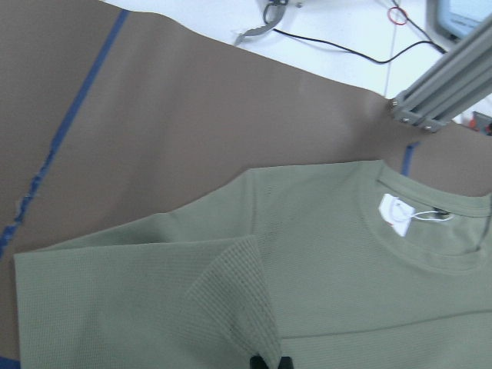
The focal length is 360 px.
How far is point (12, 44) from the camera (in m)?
0.383
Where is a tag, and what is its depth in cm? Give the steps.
Position in the image: (397, 213)
Edges: (379, 207), (410, 222)
Size in the image = √((410 − 379)² + (222 − 207)²) = 34 px
Physical size ≈ 3.7 cm
Depth = focal length × physical size ÷ size in the image = 360 × 3.7 ÷ 34 = 39.2 cm
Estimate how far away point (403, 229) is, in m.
0.380
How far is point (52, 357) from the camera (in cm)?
29.6
